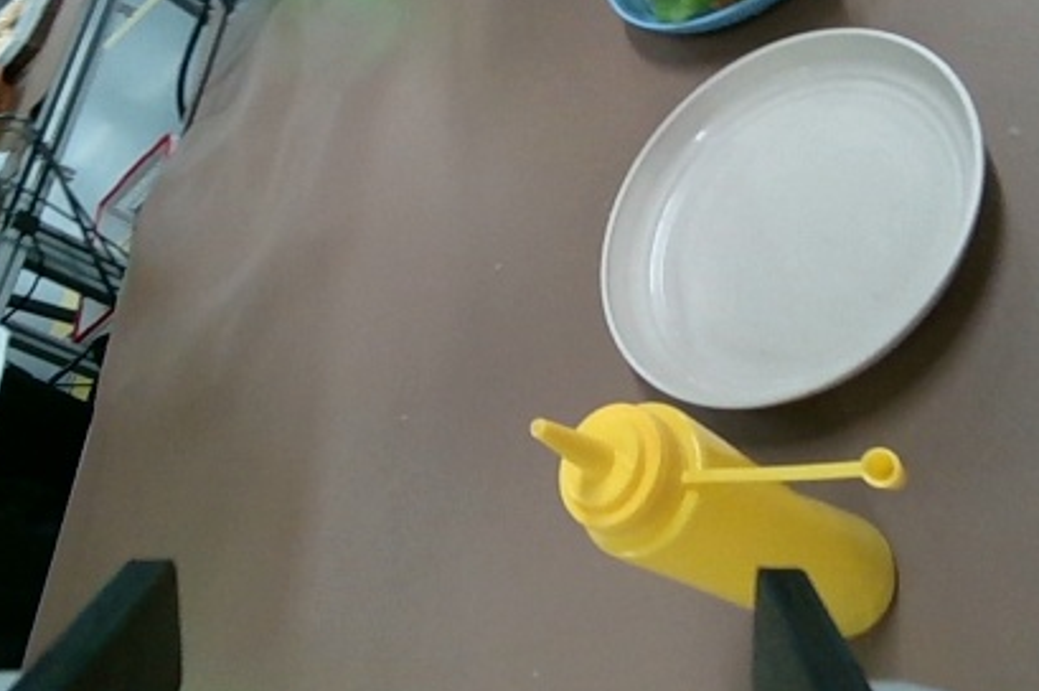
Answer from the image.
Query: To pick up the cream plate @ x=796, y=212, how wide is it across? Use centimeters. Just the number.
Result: 19.5
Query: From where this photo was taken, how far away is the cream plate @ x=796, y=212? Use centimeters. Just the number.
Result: 47.3
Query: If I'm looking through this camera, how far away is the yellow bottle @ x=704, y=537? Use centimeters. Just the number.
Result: 27.9
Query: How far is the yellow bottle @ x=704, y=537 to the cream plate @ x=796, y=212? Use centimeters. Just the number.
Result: 22.9
